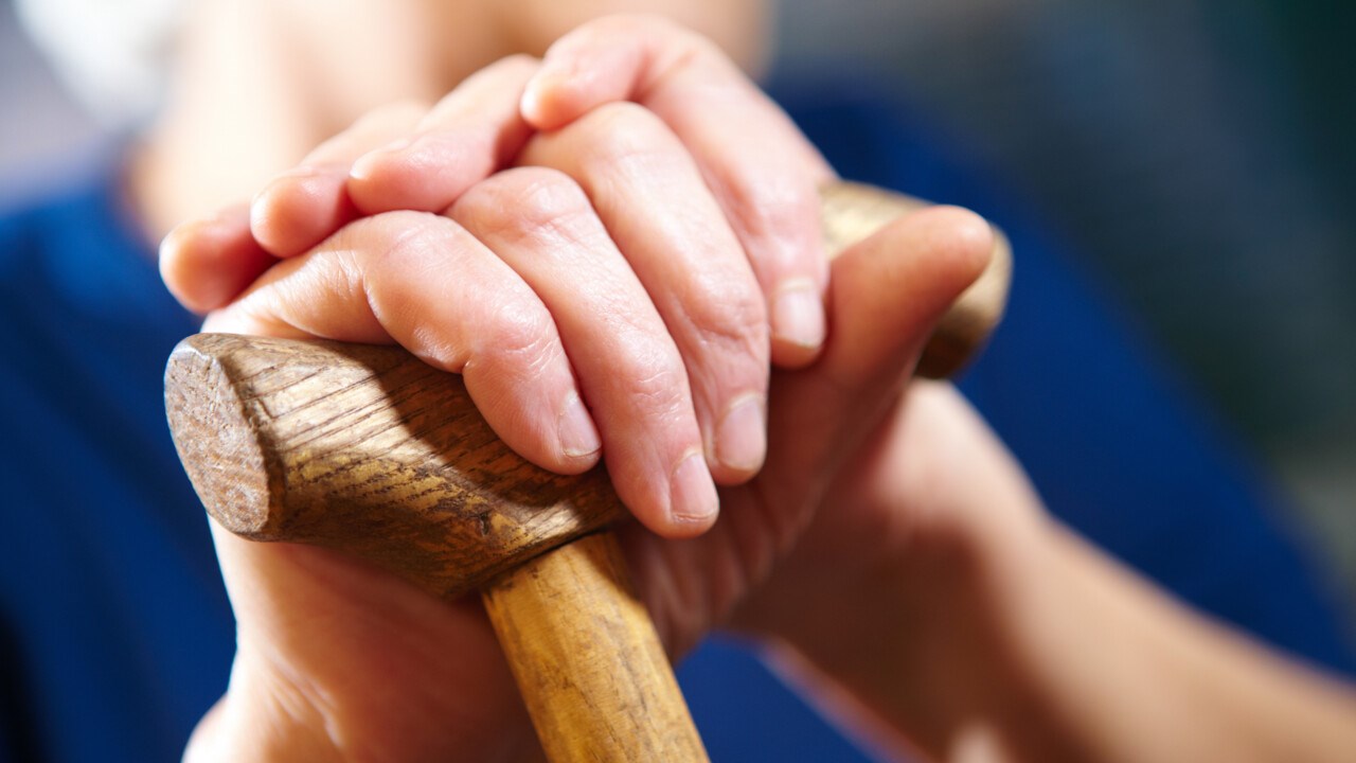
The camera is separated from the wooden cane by 190 mm.
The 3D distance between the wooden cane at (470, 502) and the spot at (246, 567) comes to 43 mm.
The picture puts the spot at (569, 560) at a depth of 201 mm.
